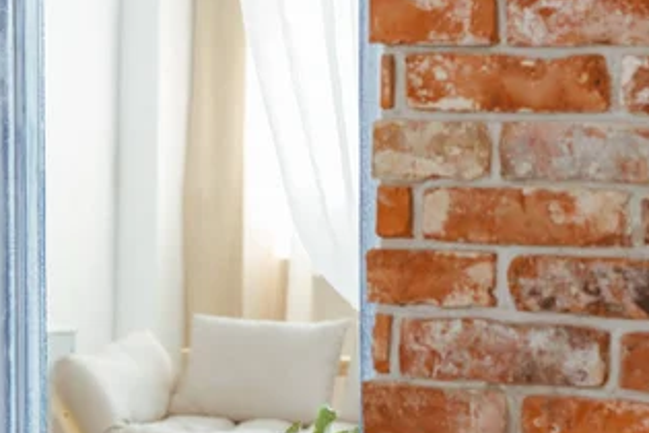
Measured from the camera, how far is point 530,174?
63.3 inches

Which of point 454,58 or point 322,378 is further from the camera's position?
point 322,378

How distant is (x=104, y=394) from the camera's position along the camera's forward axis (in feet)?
7.68

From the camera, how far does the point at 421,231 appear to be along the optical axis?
65.0 inches

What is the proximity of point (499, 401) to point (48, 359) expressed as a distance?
991mm

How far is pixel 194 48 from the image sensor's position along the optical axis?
2263 mm

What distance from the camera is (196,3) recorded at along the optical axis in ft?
7.42

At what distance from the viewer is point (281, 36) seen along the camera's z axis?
2.19m

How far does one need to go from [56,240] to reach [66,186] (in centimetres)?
9

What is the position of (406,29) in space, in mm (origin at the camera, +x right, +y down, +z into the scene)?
(95, -214, 1638)

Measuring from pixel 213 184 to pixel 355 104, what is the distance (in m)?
0.27

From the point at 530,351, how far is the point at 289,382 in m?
0.66

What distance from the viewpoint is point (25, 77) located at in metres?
2.33

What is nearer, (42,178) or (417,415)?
(417,415)

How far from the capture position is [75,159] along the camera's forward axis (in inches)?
92.6

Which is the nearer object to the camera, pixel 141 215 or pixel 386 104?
pixel 386 104

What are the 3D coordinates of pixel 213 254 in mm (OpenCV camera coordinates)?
(-174, 60, 2244)

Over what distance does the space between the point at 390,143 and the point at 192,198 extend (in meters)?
0.67

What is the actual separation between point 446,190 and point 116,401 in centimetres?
90

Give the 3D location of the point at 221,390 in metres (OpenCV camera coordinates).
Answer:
(-0.16, 0.27, 2.25)

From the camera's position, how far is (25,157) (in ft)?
7.66
